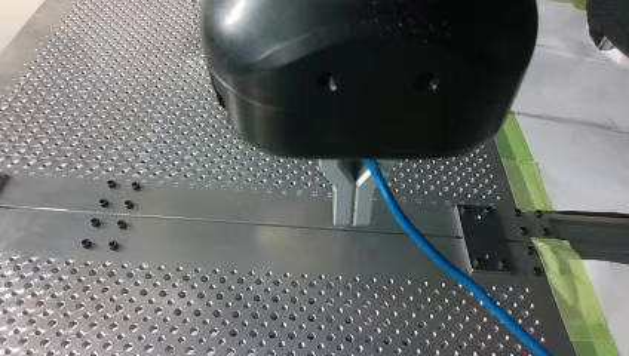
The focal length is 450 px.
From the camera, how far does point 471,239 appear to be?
0.563 metres

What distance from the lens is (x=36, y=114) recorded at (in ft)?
2.104

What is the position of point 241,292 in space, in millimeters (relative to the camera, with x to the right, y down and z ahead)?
(-86, 110, 492)

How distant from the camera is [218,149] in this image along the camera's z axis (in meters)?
0.630

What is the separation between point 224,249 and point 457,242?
28.5cm

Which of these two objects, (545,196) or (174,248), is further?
(545,196)

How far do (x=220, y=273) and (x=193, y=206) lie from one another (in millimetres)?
103

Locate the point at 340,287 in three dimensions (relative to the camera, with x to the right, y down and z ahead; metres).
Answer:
(0.023, 0.107, 0.507)

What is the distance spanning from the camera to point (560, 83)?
82.1 centimetres

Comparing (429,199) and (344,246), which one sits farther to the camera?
(429,199)

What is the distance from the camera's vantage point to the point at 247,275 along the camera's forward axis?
506 millimetres

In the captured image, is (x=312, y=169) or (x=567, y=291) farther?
(x=312, y=169)

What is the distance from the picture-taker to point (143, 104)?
676 millimetres

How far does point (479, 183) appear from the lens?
0.632 metres

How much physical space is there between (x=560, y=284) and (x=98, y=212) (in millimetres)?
555

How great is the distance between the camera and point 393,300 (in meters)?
0.502

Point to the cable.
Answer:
(436, 260)

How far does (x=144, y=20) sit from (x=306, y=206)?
51.2 centimetres
